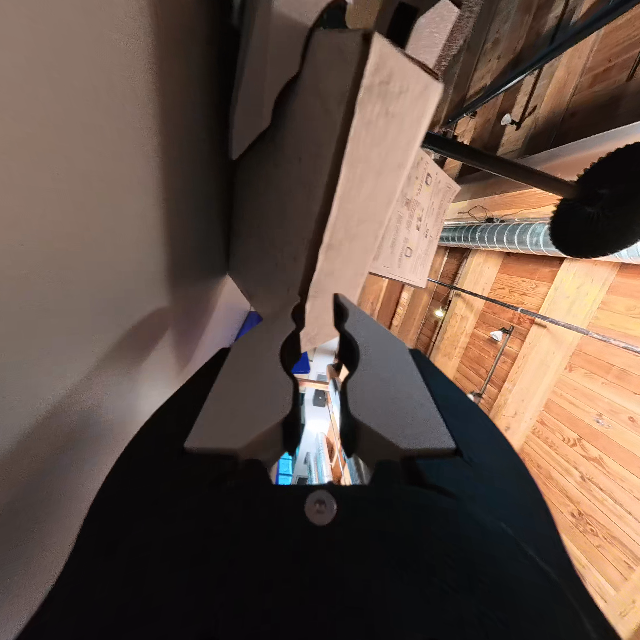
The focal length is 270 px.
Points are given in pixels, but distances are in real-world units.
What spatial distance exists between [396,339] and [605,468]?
3.11m

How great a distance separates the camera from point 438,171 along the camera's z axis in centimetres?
67.2

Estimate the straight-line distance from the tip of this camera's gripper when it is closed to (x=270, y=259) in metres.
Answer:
0.04

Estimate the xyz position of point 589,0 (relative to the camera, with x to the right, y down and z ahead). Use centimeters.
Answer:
(277.9, -329.1, 276.6)

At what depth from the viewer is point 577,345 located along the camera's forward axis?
7.820 feet

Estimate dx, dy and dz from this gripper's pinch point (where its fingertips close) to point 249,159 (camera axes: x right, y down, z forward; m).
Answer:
(-0.042, -0.082, 0.008)

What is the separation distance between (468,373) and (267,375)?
409.9 cm

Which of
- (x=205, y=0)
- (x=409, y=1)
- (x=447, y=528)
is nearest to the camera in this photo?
(x=447, y=528)

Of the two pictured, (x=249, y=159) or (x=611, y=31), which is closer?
(x=249, y=159)

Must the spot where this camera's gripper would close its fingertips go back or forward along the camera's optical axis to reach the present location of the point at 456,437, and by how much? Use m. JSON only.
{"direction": "back", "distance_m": 0.087}

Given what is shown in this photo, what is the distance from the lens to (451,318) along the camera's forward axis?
359.3cm

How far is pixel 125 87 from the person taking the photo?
6.6cm

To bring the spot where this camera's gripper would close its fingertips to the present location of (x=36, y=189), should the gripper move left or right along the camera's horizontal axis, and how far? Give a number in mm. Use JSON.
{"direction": "left", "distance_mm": 51}

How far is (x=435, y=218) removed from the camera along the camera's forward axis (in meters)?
0.74

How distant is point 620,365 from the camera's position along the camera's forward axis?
2.07 meters

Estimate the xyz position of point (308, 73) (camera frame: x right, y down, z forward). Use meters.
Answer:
(-0.005, -0.104, 0.113)

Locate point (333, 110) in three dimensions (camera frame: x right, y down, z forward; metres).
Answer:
(0.005, -0.082, 0.106)

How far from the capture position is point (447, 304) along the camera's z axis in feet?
14.04

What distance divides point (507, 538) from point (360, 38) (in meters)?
0.14

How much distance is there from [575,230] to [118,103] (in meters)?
1.50

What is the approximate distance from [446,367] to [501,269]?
4.796 ft

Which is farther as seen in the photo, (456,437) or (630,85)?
(630,85)

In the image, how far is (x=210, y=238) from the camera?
6.36 inches

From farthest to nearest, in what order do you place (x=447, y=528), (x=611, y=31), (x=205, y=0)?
(x=611, y=31) > (x=205, y=0) > (x=447, y=528)

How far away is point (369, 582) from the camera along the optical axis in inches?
1.62

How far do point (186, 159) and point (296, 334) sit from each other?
0.08 metres

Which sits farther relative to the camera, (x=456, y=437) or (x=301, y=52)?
(x=301, y=52)
